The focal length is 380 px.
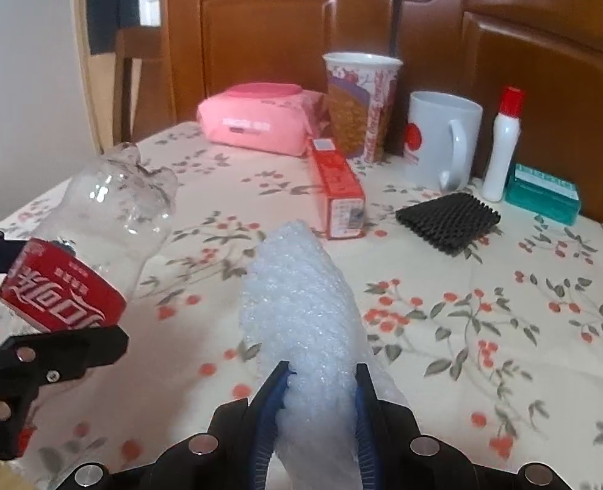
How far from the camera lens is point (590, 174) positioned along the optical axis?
0.35m

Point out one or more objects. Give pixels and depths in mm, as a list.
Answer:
- flowered tablecloth (528,328): 228 mm

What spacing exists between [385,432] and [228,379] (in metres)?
0.14

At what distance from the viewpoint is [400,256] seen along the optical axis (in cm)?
29.6

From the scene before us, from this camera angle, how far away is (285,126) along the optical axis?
17.20 inches

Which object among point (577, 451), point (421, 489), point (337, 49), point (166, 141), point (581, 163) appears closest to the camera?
point (421, 489)

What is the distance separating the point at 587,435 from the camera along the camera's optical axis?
0.15m

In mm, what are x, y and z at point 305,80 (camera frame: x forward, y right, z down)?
(489, 4, -229)

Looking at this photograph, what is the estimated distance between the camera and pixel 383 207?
360 millimetres

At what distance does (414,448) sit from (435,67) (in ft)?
1.43

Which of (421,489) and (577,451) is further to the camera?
(577,451)

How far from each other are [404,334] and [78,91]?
2106mm

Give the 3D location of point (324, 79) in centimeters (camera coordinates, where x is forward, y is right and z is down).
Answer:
(47.4, 2.9, -22.5)

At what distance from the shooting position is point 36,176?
164.0 centimetres

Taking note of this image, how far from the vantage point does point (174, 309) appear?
24.9 centimetres

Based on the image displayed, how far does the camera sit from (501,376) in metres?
0.20

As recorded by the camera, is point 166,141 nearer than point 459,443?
No

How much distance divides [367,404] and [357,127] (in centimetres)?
36.3
